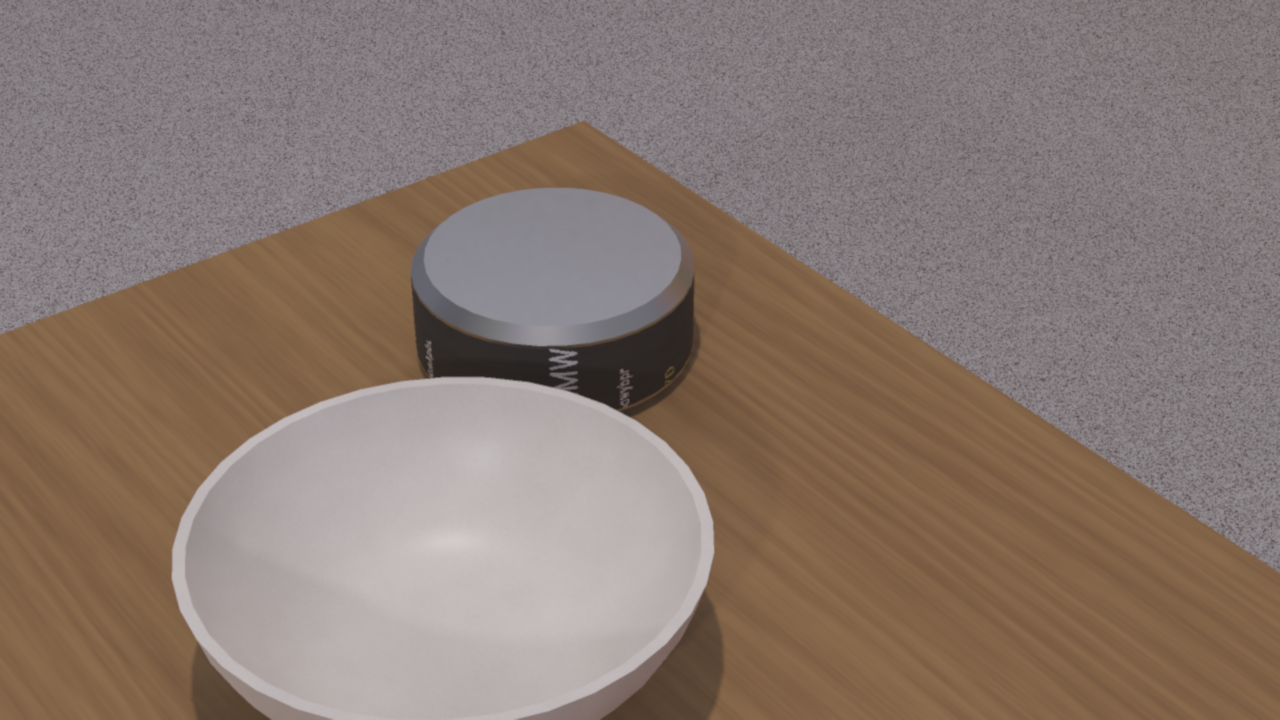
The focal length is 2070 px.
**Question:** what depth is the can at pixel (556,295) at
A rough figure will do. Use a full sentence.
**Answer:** As far as I can tell, the can at pixel (556,295) is 60 centimetres from the camera.

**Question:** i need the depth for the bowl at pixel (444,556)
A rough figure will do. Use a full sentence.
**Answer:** The bowl at pixel (444,556) is at a depth of 55 centimetres.

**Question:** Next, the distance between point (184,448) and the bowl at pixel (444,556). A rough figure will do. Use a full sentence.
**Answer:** In the real scene, point (184,448) and the bowl at pixel (444,556) are separated by 10 centimetres, point to point.

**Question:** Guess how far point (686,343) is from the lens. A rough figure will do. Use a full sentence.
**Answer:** Point (686,343) lies at roughly 62 centimetres from the camera.

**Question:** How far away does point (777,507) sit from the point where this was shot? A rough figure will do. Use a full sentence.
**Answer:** The range from the camera to point (777,507) is 58 centimetres.

